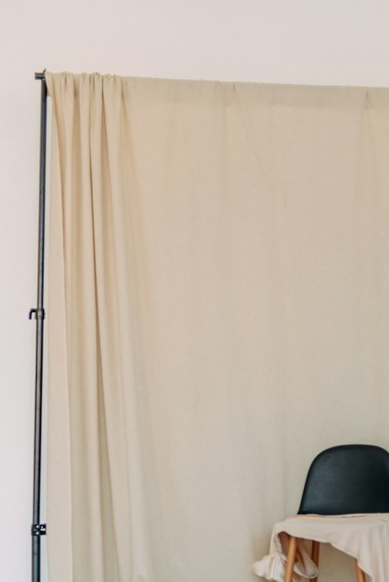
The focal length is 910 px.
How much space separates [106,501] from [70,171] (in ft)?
3.59

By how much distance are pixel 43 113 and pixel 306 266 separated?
3.28ft

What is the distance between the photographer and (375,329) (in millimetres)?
3135

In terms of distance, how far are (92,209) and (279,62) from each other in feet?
2.95

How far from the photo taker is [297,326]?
10.3 feet

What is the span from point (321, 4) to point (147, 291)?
4.12ft

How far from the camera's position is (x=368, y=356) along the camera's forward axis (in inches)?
123

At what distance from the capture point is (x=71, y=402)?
9.85 feet

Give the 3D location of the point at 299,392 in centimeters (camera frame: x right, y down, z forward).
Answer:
(36, 34, 309)

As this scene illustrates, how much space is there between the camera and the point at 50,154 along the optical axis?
3.19m

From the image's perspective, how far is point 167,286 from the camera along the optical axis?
3.12m

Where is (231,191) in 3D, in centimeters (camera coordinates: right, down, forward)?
(13, -34, 319)

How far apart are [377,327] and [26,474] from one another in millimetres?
1304

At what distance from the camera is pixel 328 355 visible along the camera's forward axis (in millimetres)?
3121

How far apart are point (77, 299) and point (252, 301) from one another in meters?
0.59

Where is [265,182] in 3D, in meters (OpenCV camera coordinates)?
(0.25, -0.37, 3.20)

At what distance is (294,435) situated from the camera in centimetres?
308

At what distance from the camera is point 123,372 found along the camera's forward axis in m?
3.02
